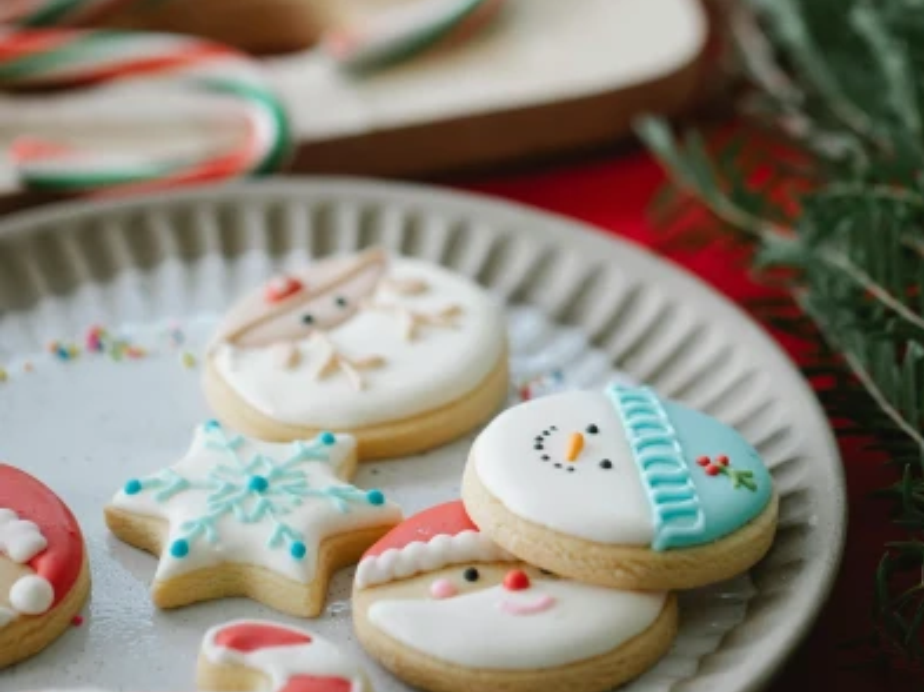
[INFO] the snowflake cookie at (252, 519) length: 41 millimetres
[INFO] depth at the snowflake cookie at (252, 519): 439 millimetres
